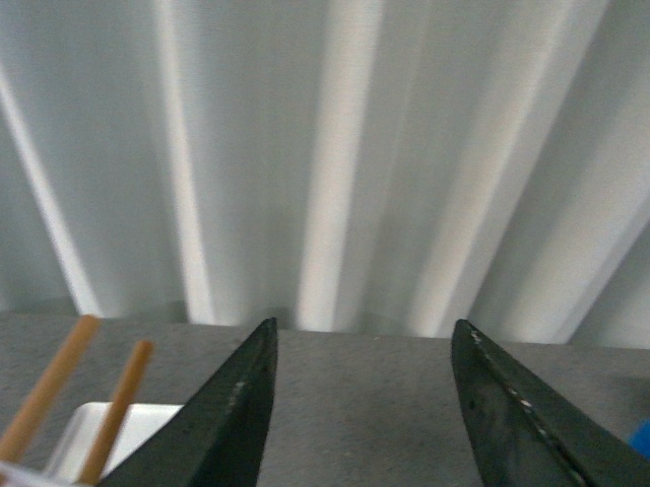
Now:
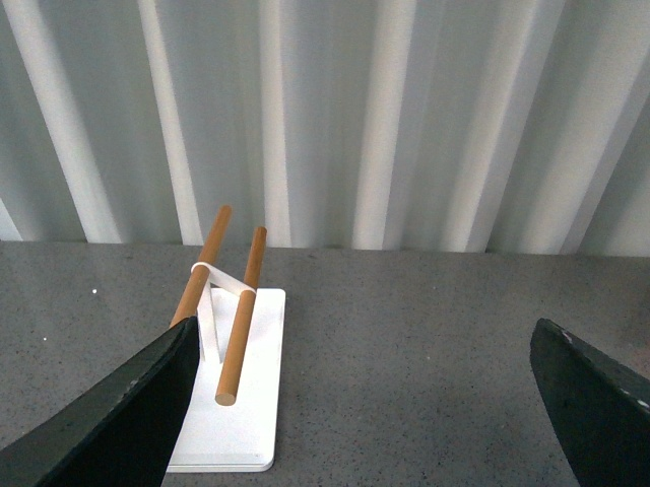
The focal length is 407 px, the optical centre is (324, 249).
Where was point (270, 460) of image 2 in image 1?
out of view
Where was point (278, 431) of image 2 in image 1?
out of view
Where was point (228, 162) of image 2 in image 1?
[131, 220]
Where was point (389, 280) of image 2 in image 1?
[333, 385]
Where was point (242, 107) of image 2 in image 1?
[146, 152]
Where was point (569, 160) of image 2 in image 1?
[571, 245]
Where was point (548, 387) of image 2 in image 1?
on the gripper
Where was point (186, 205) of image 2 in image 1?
[75, 272]
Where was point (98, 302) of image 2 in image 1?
out of view
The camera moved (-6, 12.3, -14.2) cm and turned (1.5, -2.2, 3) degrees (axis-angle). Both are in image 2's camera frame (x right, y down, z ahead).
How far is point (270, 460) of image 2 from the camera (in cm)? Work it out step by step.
In image 1: out of view, so can't triangulate
Depth by eye: about 35.2 cm
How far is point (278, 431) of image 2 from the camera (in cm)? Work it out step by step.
In image 1: out of view, so can't triangulate
Depth by eye: about 38.0 cm
